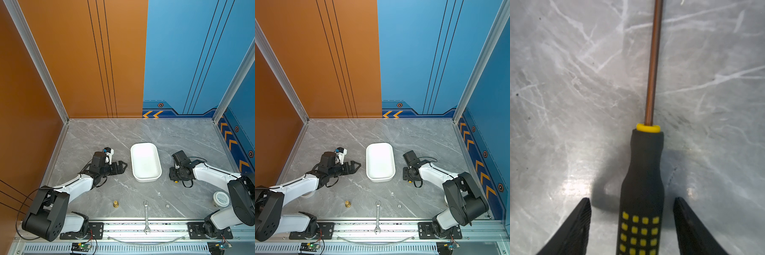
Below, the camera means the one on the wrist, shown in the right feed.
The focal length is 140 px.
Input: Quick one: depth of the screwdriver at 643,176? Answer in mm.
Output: The camera is 77 mm from the screwdriver at 643,176.
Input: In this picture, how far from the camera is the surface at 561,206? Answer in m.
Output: Somewhere near 0.104 m.
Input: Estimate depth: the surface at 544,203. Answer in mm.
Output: 105 mm or so.
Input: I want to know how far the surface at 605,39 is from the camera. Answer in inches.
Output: Around 3.4 in.
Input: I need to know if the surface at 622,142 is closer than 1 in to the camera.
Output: No
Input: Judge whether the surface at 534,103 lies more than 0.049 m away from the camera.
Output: Yes
